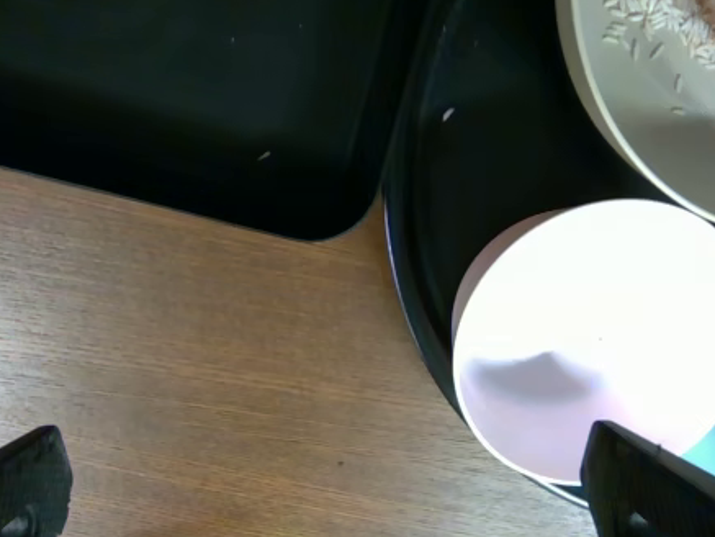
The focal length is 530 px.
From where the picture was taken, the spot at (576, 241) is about 20.3 centimeters away.
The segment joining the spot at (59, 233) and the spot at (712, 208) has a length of 27.1 centimeters.
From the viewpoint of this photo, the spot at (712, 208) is 20.8 centimeters away.
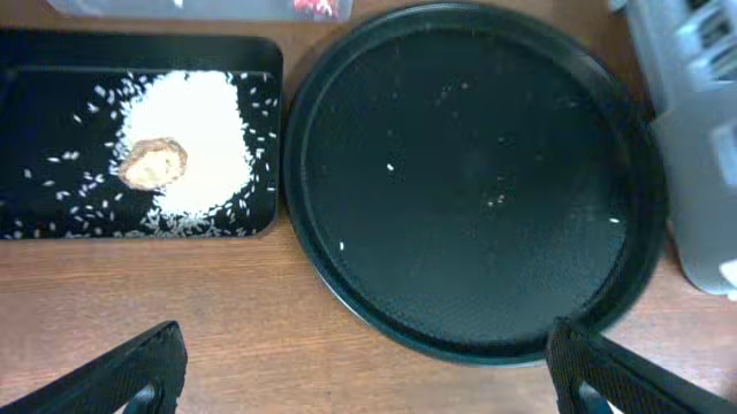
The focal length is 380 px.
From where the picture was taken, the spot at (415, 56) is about 39.3 centimeters away.
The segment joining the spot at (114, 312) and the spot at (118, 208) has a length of 8.6 centimeters.
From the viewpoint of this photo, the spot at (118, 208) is 31.8 centimeters away.
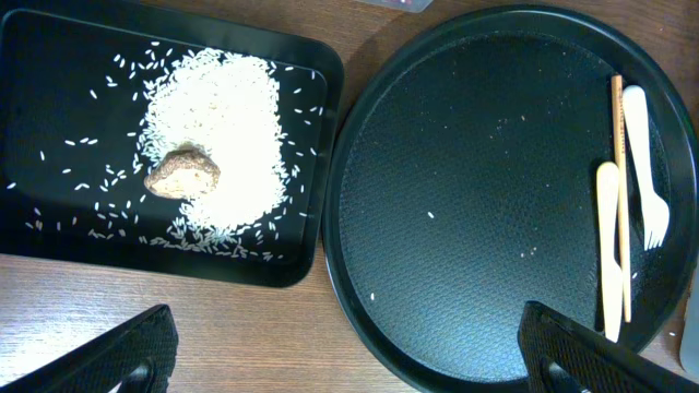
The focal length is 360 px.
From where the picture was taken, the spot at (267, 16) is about 29.4 centimeters away.
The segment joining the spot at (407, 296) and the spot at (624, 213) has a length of 23.0 centimeters.
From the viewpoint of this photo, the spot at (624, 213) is 34.6 centimeters away.
